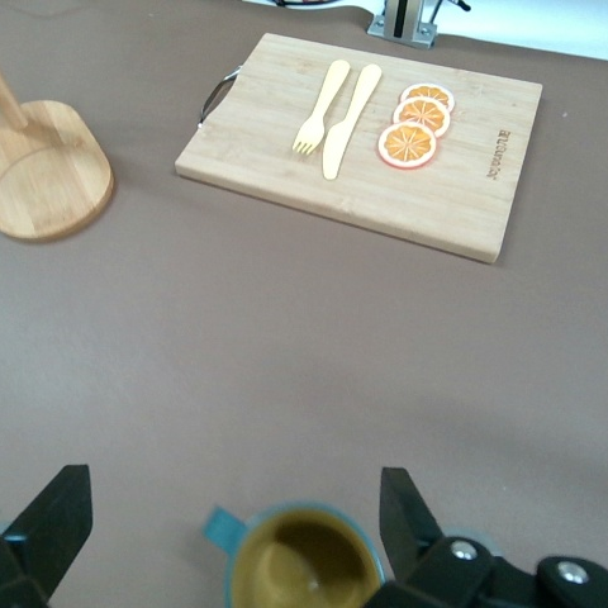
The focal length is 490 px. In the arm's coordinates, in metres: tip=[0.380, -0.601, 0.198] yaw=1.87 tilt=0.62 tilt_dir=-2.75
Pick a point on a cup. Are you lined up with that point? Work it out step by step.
Cup: at (300, 554)
Spot straight below the gripper: (263, 533)
Error right in the picture ≈ 0.019 m
Error up in the picture ≈ -0.010 m
Picture right, in the arm's axes = (cos(yaw), sin(yaw)) = (cos(1.87), sin(1.87)) = (-0.295, 0.956)
Picture up, in the arm's axes = (-sin(yaw), cos(yaw)) = (-0.956, -0.295)
Move = error right × picture right + error up × picture up = 0.019 × (-0.295, 0.956) + (-0.010) × (-0.956, -0.295) = (0.004, 0.021) m
New position = tip + move = (0.380, -0.601) + (0.004, 0.021) = (0.384, -0.580) m
Length of the move = √(0.004² + 0.021²) = 0.021 m
Lined up (within 0.02 m)? 0.021 ≥ 0.02, so no
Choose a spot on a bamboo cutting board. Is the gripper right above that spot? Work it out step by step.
Bamboo cutting board: at (449, 205)
Spot straight below the gripper: (263, 533)
Error right in the picture ≈ 0.171 m
Error up in the picture ≈ 0.281 m
Picture right, in the arm's axes = (cos(yaw), sin(yaw)) = (cos(1.87), sin(1.87)) = (-0.295, 0.956)
Picture up, in the arm's axes = (-sin(yaw), cos(yaw)) = (-0.956, -0.295)
Move = error right × picture right + error up × picture up = 0.171 × (-0.295, 0.956) + 0.281 × (-0.956, -0.295) = (-0.319, 0.081) m
New position = tip + move = (0.380, -0.601) + (-0.319, 0.081) = (0.061, -0.520) m
Length of the move = √((-0.319)² + 0.081²) = 0.329 m
Lined up (within 0.02 m)? 0.329 ≥ 0.02, so no
